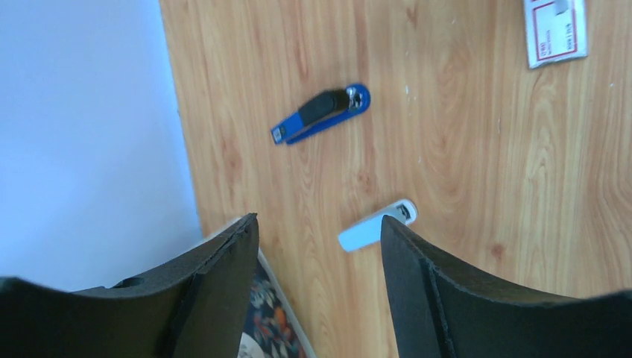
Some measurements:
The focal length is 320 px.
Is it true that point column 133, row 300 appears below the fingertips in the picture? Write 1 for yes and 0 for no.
1
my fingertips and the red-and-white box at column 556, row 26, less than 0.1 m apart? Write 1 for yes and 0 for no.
0
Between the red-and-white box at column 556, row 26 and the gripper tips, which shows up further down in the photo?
the gripper tips
